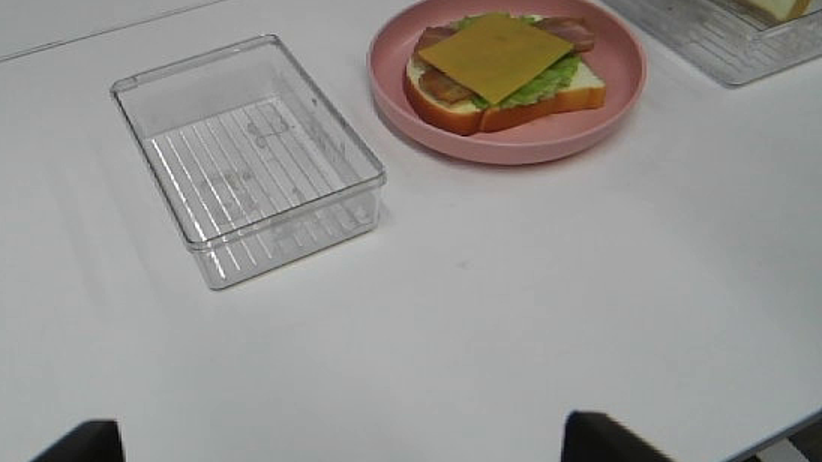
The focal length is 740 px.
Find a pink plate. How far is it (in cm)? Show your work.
Location: (554, 137)
Endpoints: (371, 75), (645, 75)
Size in pixels = 645 − 371 = 274 px
Real size ≈ 20.4 cm
Depth = focal length × real size ÷ size in pixels = 740 × 20.4 ÷ 274 = 55.1 cm
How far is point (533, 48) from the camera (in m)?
0.56
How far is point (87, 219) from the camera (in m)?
0.52
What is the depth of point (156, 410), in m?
0.42
